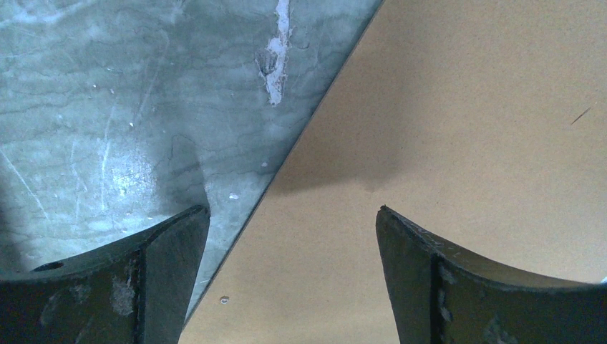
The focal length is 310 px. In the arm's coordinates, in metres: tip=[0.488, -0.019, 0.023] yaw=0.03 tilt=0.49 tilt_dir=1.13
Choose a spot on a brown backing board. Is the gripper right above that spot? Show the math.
Brown backing board: at (441, 137)
Spot straight below the gripper: (286, 201)
Error right in the image ≈ 0.081 m
Error up in the image ≈ 0.029 m
Image right, in the arm's axes = (cos(yaw), sin(yaw)) = (cos(0.03), sin(0.03)) = (1.000, 0.030)
Image up, in the arm's axes = (-sin(yaw), cos(yaw)) = (-0.030, 1.000)
Move = error right * image right + error up * image up = 0.081 * (1.000, 0.030) + 0.029 * (-0.030, 1.000) = (0.080, 0.031) m
Goal = tip + move = (0.488, -0.019) + (0.080, 0.031) = (0.568, 0.012) m
Length of the move = sqrt(0.080^2 + 0.031^2) = 0.086 m
Lined up (within 0.02 m)? 0.086 >= 0.02, so no
